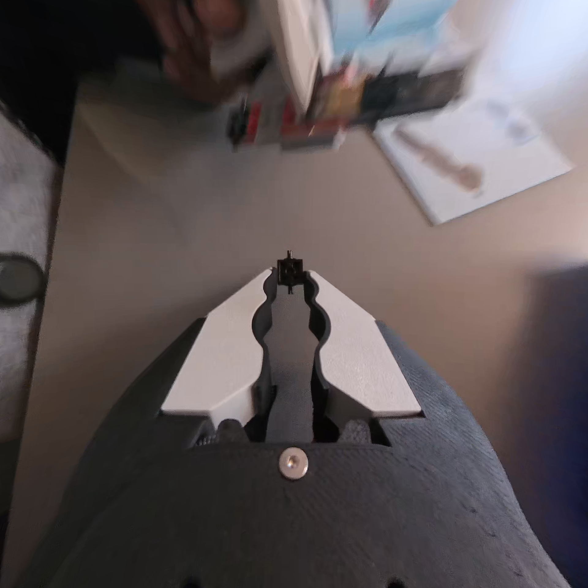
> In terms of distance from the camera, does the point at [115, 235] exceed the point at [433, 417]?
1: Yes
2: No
1: Yes
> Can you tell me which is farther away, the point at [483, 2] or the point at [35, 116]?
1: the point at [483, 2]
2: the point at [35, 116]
1: the point at [483, 2]
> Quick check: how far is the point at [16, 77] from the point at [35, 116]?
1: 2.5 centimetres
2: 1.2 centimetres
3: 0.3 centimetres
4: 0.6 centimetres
1: 2.5 centimetres
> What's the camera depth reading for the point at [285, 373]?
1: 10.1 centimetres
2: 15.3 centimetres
2: 15.3 centimetres
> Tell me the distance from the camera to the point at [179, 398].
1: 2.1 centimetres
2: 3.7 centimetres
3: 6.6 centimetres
3: 6.6 centimetres
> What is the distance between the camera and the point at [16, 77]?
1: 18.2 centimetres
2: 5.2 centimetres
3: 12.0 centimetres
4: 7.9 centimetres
1: 18.2 centimetres
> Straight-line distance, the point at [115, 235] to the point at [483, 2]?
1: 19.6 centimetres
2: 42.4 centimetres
2: 42.4 centimetres
